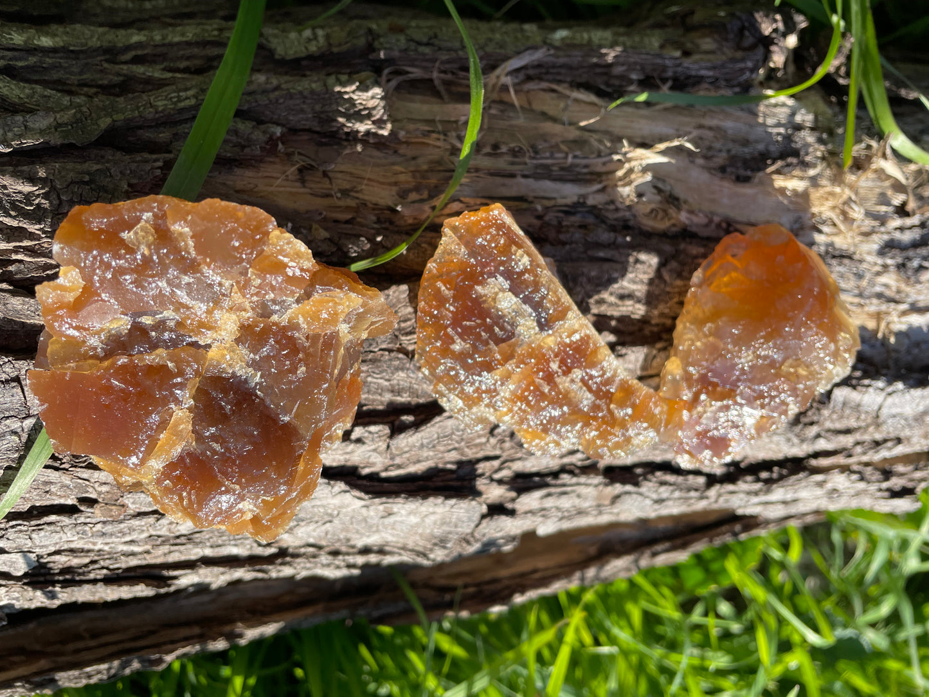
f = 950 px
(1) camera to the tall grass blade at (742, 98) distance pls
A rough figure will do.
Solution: About 24 centimeters.
